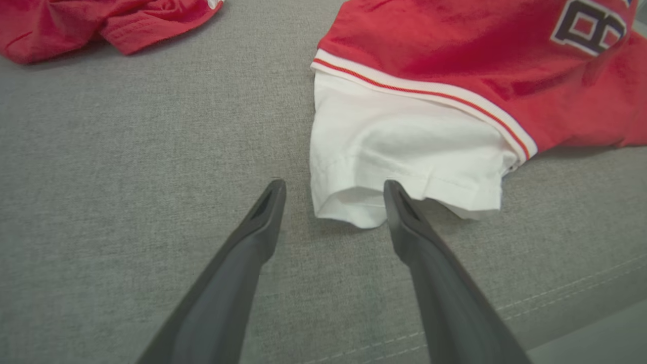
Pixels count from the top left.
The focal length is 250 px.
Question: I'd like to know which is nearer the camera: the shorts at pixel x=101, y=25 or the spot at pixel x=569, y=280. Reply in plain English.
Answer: The spot at pixel x=569, y=280, it seems.

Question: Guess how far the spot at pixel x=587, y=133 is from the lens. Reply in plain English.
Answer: Maybe 152 mm.

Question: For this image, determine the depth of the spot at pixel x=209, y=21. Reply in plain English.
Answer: Depth: 222 mm.

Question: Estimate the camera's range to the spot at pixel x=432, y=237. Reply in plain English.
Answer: Roughly 74 mm.

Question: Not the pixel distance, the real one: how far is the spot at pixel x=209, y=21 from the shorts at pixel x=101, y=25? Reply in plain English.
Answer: It comes to 83 mm.

